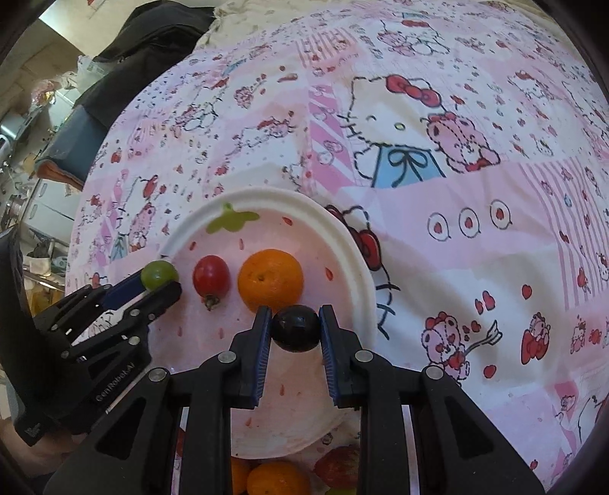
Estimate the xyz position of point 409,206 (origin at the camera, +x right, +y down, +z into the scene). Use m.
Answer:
(0.069, -0.028, 0.128)

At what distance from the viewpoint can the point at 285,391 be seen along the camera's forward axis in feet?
0.452

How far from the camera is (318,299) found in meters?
0.148

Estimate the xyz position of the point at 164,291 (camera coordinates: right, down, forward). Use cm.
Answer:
(-9.7, 2.9, 15.5)

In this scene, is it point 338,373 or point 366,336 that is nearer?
point 338,373

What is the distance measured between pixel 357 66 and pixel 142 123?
0.381 m

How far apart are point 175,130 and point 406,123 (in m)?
0.311

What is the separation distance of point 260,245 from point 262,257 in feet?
0.124

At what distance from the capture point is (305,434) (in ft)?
0.345

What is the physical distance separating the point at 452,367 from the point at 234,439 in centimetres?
14.6

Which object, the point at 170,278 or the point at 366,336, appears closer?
the point at 366,336

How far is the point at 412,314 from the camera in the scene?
11.9cm

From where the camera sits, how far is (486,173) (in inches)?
4.21

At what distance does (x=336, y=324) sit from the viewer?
0.100 meters

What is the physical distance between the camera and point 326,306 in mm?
115

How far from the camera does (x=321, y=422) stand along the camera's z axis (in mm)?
105

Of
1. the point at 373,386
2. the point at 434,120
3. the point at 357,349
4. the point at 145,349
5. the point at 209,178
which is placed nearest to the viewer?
the point at 373,386

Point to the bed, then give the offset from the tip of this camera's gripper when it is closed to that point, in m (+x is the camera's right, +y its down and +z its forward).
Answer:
(476,183), offset (0.113, -0.080, -0.019)
